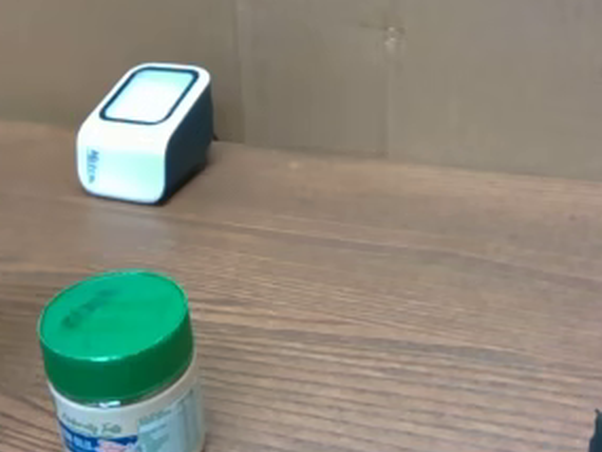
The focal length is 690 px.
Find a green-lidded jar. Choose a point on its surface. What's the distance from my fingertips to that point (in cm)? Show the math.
Where the fingertips would meet: pixel (265, 436), depth ≈ 9.5 cm
Green-lidded jar: pixel (115, 326), depth ≈ 29.3 cm
Ahead = object depth - fingertip depth = 29.3 - 9.5 = 19.8 cm
Right of the fingertips ≈ -6.5 cm
Down from the fingertips ≈ 2.6 cm
Straight-line distance = sqrt(ahead^2 + right^2 + down^2) = sqrt(19.8^2 + (-6.5)^2 + 2.6^2) = 21.0 cm
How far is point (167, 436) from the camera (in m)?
0.299
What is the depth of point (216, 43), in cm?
67.6
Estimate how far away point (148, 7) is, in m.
0.691
